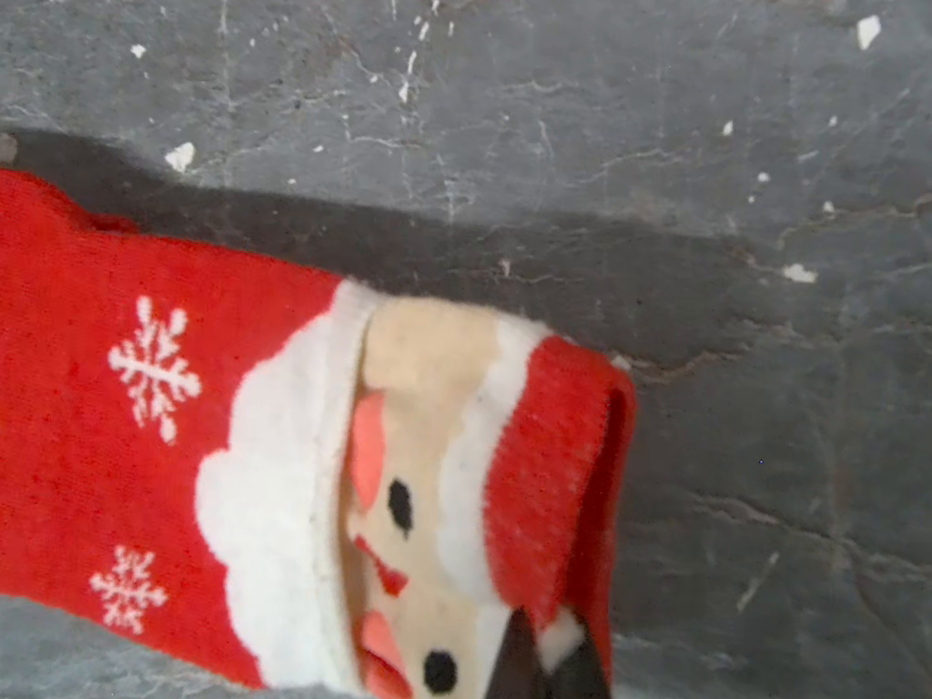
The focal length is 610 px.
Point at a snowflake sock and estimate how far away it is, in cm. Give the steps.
Location: (271, 465)
Edge pixels: (106, 627), (199, 245)
Apparent size = sqrt((199 - 106)**2 + (627 - 245)**2) = 393 px
Actual size ~ 7.9 cm
Depth = focal length * actual size / apparent size = 610 * 7.9 / 393 = 12.3 cm
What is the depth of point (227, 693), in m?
0.142
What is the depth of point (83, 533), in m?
0.129
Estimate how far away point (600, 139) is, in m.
0.131
